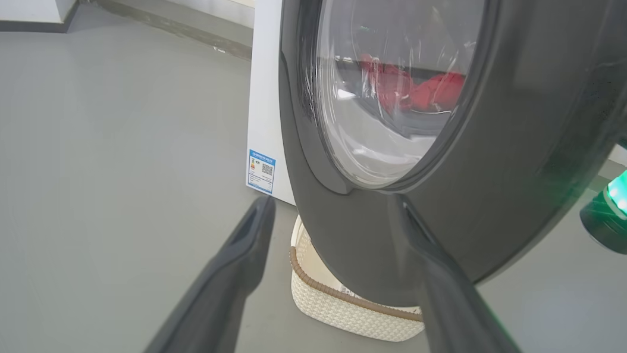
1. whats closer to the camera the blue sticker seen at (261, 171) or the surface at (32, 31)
The blue sticker seen at (261, 171) is closer to the camera.
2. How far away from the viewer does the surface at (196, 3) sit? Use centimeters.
It's roughly 122.1cm from the lens.
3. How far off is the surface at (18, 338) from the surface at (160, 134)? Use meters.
That's roughly 0.515m.
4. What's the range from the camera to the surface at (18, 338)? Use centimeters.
It's about 43.0cm away.
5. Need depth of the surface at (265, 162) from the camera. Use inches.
The depth is 25.6in.
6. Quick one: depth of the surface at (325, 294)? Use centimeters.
Its depth is about 42.7cm.
